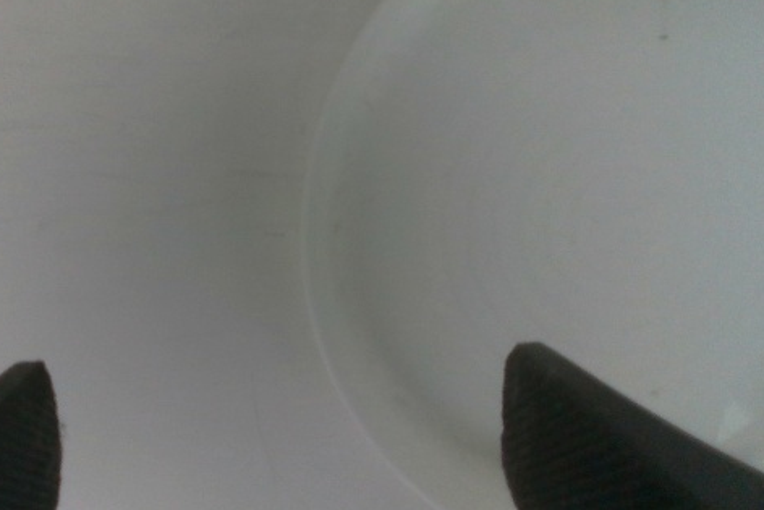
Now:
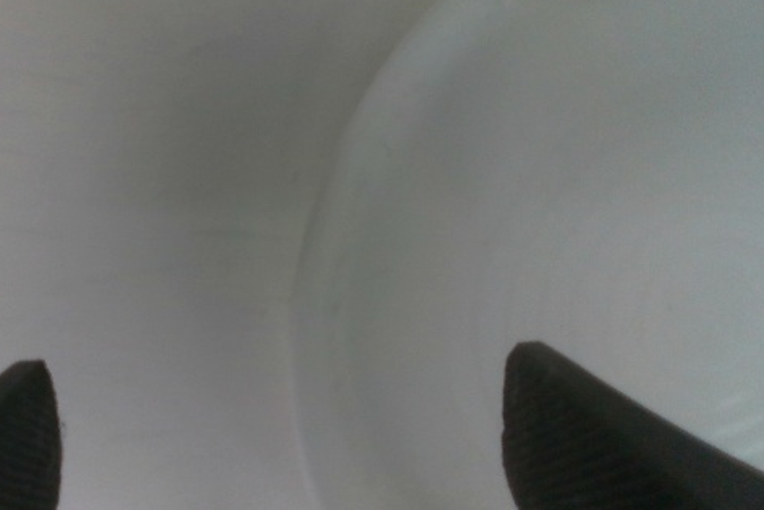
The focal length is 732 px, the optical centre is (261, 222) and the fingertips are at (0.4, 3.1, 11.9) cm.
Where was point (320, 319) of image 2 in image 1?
[324, 236]
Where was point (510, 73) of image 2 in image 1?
[454, 47]
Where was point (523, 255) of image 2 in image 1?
[475, 185]
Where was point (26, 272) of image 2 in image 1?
[105, 207]
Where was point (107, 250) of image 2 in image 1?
[165, 189]
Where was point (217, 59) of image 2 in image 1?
[243, 44]
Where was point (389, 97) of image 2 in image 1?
[366, 65]
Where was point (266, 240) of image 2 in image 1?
[282, 178]
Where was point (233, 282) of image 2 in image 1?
[259, 212]
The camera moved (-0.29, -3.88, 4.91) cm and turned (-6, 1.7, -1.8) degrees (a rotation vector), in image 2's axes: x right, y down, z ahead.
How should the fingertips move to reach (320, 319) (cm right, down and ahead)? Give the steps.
Same point in image 1: (324, 236)
Lens distortion: small
With the camera's turn undone = (324, 236) rotated by (6, -1.7, 1.8) degrees = (303, 161)
Parallax in y = 161 - 319 = -158 px
Pixels from centre = 161 - 222 = -61 px
Depth = (focal length · move down - pixels from centre · move ahead) / parallax = (732 · (-3.88) - (-61) · 4.91) / (-158) = (-2840.16 - (-299.51)) / (-158) = -2540.65 / (-158) = 16.1 cm
Right of the camera = (x - centre x) · depth / focal length = (320 - 261) · 16.1 / 732 = 1.3 cm
Down from the camera = (y - centre y) · depth / focal length = (319 - 222) · 16.1 / 732 = 2.1 cm
From the fingertips = (right, down, depth) - fingertips = (1.3, 2.1, 16.1) - (0.4, 3.1, 11.9) = (0.9, -1.0, 4.2) cm
Between the fingers? no
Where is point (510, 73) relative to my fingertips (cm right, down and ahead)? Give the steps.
Same point in image 1: (454, 47)
Lens distortion: small
With the camera's turn undone = (454, 47) rotated by (6, -1.7, 1.8) degrees = (443, -29)
Parallax in y = -29 - 73 = -102 px
Pixels from centre = -29 - 222 = -251 px
Depth = (focal length · move down - pixels from centre · move ahead) / parallax = (732 · (-3.88) - (-251) · 4.91) / (-102) = (-2840.16 - (-1232.41)) / (-102) = -1607.75 / (-102) = 15.8 cm
Right of the camera = (x - centre x) · depth / focal length = (510 - 261) · 15.8 / 732 = 5.4 cm
Down from the camera = (y - centre y) · depth / focal length = (73 - 222) · 15.8 / 732 = -3.2 cm
From the fingertips = (right, down, depth) - fingertips = (5.4, -3.2, 15.8) - (0.4, 3.1, 11.9) = (5.0, -6.3, 3.9) cm
Between the fingers? no
